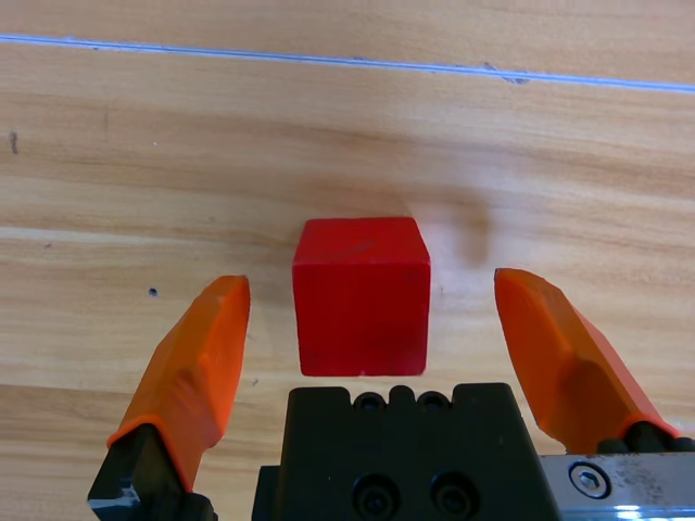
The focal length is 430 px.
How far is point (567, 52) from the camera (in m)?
0.134
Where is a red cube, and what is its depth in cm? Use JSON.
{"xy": [361, 270], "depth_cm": 12.1}
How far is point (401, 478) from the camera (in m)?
0.065
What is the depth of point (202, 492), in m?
0.222
